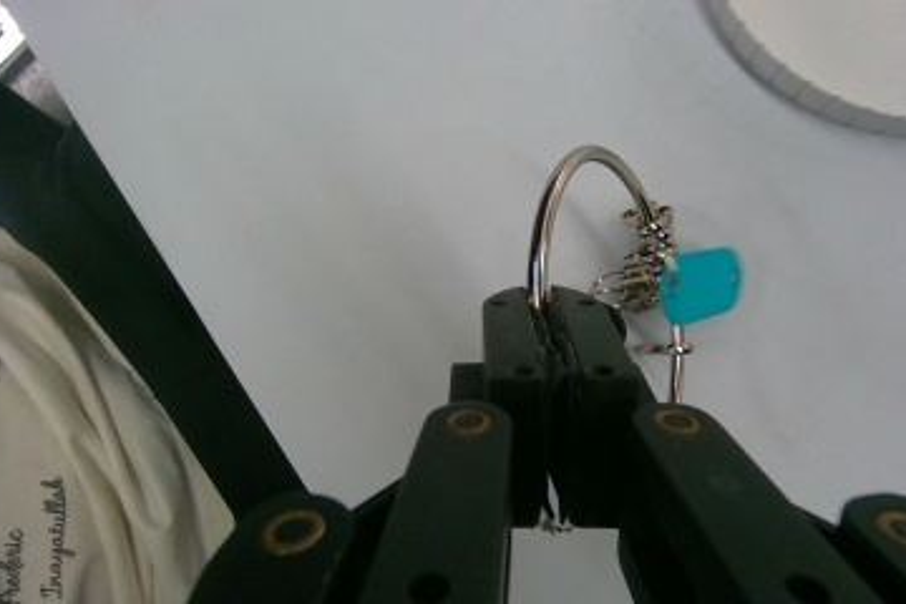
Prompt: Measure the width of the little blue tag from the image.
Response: 2.9 cm

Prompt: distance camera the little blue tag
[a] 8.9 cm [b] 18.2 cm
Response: b

